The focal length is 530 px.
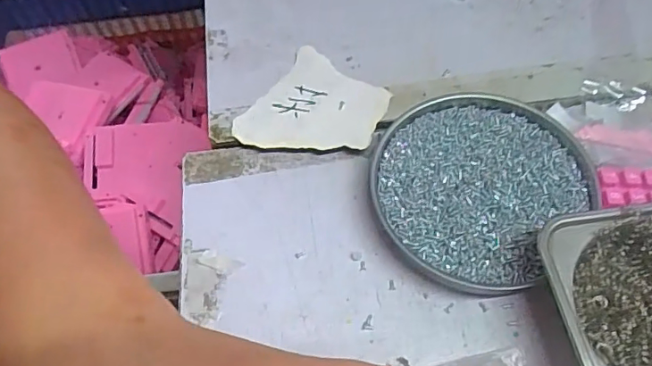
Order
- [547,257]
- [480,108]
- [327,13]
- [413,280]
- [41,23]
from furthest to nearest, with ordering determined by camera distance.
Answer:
[41,23] > [327,13] > [480,108] > [413,280] > [547,257]

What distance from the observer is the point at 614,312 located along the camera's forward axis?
0.27 meters

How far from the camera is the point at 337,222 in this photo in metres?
0.34

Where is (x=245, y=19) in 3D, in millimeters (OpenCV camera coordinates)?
(-66, -134, 433)

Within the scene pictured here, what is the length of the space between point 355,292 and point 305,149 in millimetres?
106

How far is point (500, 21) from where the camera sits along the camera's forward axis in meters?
0.43

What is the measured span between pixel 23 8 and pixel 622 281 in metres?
1.29

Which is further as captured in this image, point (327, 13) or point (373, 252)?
point (327, 13)

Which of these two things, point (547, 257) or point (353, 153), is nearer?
point (547, 257)

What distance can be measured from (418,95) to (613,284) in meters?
0.18

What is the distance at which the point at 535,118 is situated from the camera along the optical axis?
359 mm

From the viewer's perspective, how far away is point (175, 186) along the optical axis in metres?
0.75

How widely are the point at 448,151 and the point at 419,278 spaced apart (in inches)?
3.57

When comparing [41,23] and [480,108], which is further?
[41,23]

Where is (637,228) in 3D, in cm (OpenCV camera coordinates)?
(17.0, 2.5, 29.0)

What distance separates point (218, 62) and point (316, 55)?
7.7cm

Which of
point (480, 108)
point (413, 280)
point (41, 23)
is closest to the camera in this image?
point (413, 280)

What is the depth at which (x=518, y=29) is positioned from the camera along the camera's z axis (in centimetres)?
42.6

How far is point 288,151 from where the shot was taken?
0.37m

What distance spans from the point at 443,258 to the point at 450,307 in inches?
1.15

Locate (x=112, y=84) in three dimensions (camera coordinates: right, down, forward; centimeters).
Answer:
(-38.2, -17.7, 95.0)

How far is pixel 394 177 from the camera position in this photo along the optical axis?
0.34 m

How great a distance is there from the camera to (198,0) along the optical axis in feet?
3.98
